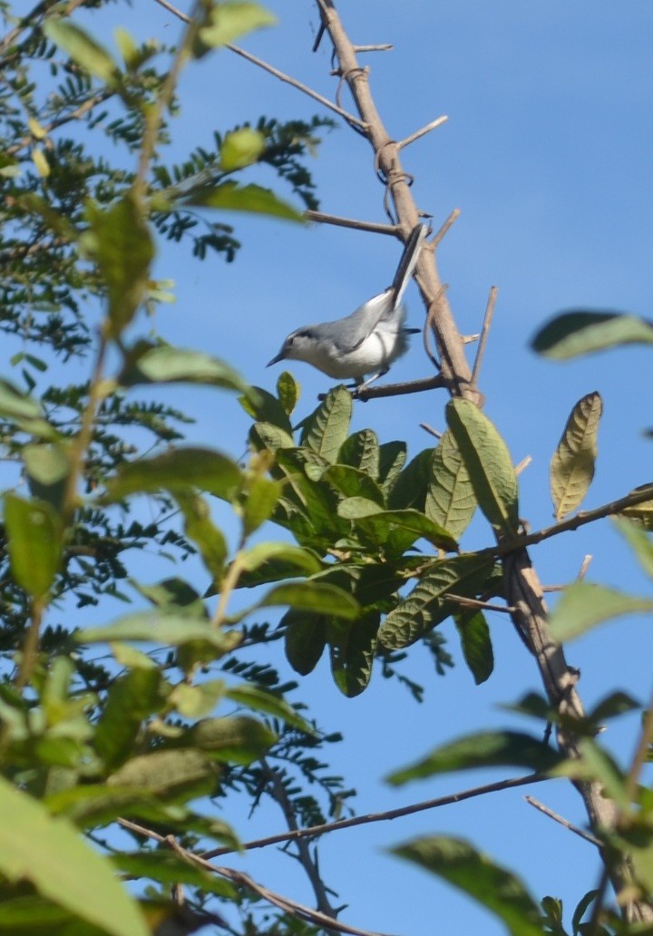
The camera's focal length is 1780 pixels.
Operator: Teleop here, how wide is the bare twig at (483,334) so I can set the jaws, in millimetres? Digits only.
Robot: 4
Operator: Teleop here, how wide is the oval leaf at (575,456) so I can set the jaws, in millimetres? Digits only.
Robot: 20
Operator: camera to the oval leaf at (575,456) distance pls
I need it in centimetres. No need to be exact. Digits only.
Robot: 88
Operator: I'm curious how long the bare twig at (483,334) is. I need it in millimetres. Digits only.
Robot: 56
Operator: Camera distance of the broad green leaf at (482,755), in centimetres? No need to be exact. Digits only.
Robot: 60
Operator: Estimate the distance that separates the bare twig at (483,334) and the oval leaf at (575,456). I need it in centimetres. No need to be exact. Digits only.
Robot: 12
